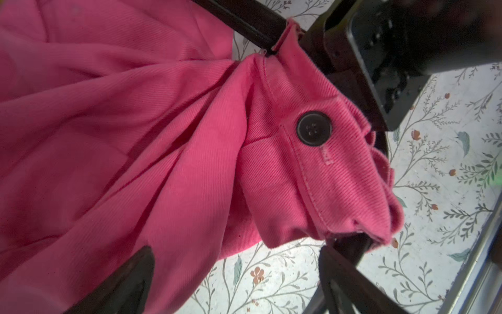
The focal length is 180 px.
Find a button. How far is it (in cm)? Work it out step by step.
Location: (314, 128)
Endpoints: (314, 111), (314, 146)
Span in the image = 146 − 111 = 35 px
Real span ≈ 1.8 cm
Depth = focal length × real span / span in the image = 180 × 1.8 / 35 = 9.3 cm
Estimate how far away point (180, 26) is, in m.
0.17
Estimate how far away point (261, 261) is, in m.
0.18
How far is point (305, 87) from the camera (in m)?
0.10
